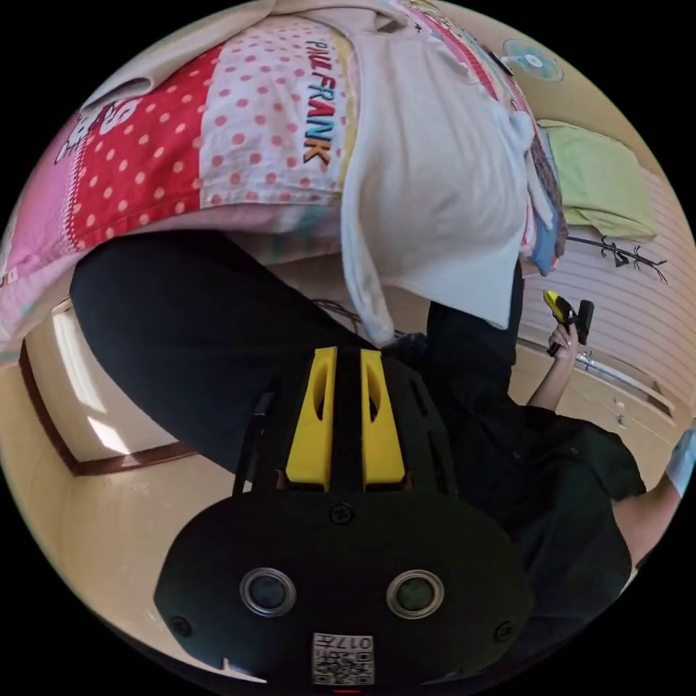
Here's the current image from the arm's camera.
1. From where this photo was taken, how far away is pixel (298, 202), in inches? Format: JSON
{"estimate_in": 6.7}
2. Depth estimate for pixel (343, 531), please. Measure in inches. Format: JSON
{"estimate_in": 1.6}
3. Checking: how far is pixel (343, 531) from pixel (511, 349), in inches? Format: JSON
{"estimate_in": 20.9}
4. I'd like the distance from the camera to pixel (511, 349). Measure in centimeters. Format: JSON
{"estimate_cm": 40.3}
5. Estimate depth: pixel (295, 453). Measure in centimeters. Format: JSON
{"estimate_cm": 6.7}
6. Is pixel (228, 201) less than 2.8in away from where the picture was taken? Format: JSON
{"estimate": false}
